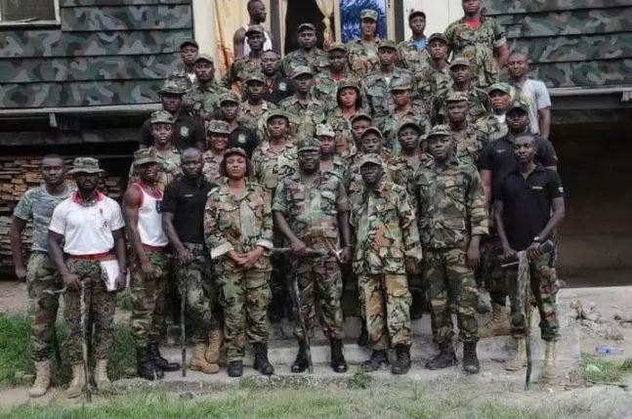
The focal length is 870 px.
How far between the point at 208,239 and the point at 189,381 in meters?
1.19

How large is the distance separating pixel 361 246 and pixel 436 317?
2.80 ft

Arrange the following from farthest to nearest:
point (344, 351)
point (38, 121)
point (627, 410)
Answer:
1. point (38, 121)
2. point (344, 351)
3. point (627, 410)

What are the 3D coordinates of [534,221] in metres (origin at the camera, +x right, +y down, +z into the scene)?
(1.74, 0.09, 6.94)

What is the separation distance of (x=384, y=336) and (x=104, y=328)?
7.46 feet

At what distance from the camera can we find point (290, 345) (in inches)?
299

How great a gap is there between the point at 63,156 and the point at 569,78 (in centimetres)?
604

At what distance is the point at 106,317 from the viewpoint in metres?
6.99

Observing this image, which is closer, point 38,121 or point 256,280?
point 256,280

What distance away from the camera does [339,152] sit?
7727 mm

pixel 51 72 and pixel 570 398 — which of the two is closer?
pixel 570 398

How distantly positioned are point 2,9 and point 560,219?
6.93m

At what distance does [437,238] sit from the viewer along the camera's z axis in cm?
704

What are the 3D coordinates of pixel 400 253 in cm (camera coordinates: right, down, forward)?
(68, 36, 705)

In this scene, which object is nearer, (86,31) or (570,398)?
(570,398)

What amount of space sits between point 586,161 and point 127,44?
606cm

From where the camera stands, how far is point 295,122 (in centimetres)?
791

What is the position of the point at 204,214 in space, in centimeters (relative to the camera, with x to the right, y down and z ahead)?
(-89, 4, 700)

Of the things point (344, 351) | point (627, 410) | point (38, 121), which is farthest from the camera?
point (38, 121)

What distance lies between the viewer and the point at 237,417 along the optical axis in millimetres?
6117

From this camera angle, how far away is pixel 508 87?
7754 millimetres

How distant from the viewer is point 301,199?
7125mm

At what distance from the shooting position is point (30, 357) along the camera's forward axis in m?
7.60
